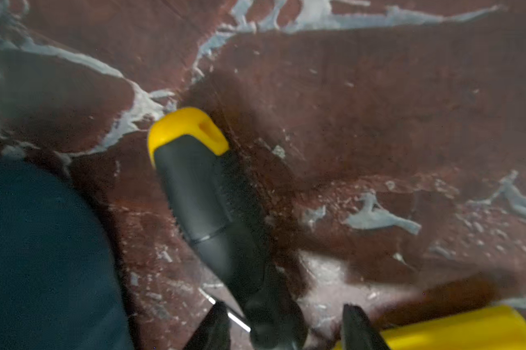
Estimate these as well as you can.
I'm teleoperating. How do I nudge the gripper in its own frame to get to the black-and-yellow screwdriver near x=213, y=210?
2.2 centimeters to the left; 3.8 centimeters up; 0.7 centimeters forward
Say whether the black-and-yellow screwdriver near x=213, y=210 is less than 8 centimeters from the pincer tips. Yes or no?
Yes
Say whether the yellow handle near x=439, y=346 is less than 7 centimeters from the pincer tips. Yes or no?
Yes
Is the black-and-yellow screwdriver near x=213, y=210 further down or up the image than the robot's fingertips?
Up
